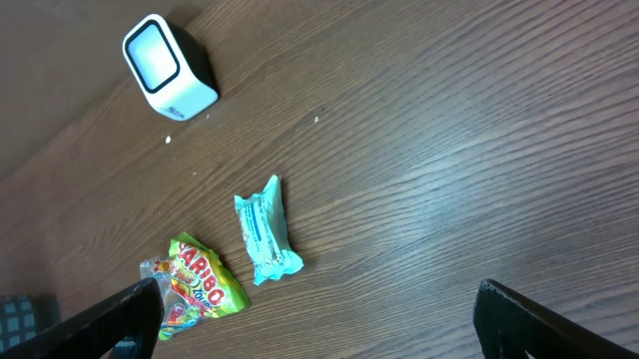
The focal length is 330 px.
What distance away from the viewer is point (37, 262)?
68.0 centimetres

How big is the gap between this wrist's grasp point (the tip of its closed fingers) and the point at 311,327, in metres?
0.328

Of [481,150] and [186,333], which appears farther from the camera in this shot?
[186,333]

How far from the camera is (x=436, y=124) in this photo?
0.346m

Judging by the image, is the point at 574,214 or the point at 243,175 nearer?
the point at 574,214

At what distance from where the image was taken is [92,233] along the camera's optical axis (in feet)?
1.978

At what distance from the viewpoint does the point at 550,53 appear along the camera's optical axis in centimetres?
30.5

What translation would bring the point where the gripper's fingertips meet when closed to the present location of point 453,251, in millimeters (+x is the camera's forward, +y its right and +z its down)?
(233, 139, 40)

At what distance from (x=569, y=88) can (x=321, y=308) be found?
0.341 m

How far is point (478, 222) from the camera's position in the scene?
1.048ft

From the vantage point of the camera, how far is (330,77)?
16.06 inches

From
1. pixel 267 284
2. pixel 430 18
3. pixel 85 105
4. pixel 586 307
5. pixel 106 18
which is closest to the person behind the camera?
pixel 586 307

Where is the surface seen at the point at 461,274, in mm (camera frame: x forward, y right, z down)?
(322, 145, 97)

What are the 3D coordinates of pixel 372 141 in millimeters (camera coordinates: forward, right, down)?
(376, 65, -43)

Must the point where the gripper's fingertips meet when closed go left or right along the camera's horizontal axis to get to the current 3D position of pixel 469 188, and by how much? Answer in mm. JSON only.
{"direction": "right", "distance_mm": 155}

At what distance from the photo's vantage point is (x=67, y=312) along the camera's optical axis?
24.23 inches

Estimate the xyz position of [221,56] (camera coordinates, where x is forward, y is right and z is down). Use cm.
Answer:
(49.6, -14.6, -18.7)

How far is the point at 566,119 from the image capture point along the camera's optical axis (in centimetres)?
29.5

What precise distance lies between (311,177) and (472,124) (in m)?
0.191

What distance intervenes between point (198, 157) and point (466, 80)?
0.382 metres

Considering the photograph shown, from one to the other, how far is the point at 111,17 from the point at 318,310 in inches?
20.61

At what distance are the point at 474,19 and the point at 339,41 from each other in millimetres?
153

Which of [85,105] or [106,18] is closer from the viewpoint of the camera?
[106,18]

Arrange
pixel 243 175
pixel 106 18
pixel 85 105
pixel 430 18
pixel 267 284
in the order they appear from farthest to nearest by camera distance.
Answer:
pixel 85 105
pixel 106 18
pixel 243 175
pixel 267 284
pixel 430 18

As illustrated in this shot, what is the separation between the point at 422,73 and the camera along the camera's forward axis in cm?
35.7

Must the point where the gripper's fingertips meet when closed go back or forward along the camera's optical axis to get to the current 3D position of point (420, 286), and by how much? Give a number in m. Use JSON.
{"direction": "forward", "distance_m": 0.243}

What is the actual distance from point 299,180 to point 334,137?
2.84 inches
